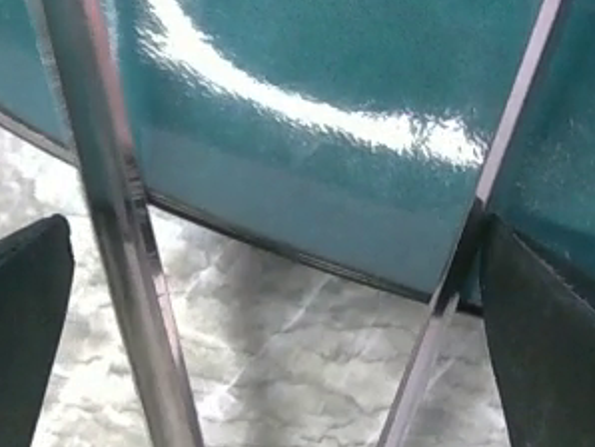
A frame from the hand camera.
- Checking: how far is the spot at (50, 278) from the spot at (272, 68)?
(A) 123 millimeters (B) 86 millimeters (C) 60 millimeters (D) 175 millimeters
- (C)
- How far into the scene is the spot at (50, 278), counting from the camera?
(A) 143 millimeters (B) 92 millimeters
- (A)
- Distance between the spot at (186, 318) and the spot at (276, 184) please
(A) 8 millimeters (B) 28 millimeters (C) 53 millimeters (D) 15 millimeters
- (C)
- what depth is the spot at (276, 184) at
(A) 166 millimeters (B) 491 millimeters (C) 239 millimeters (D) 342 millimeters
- (A)
